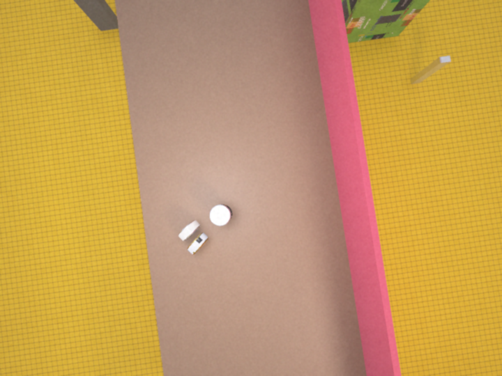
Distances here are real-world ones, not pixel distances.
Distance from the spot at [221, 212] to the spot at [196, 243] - 146 millimetres
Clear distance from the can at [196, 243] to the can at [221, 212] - 60 millimetres
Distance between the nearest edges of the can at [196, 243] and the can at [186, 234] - 19 millimetres
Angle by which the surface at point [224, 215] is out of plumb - 90°
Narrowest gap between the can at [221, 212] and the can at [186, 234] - 53 millimetres
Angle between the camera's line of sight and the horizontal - 88°
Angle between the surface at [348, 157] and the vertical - 0°
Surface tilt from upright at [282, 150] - 90°
